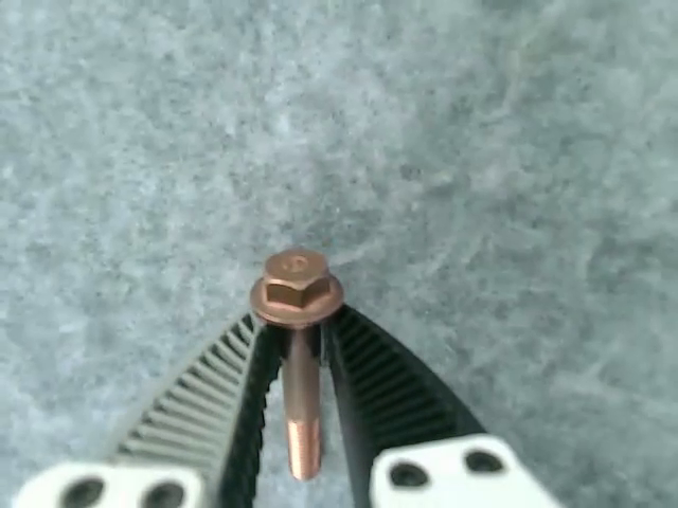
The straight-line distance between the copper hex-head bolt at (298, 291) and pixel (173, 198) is 1.9 in.
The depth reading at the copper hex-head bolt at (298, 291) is 4.2 in.
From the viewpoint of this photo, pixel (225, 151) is 5.1 in away.
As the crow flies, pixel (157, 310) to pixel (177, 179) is 1.5 in.
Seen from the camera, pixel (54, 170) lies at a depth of 5.2 in.
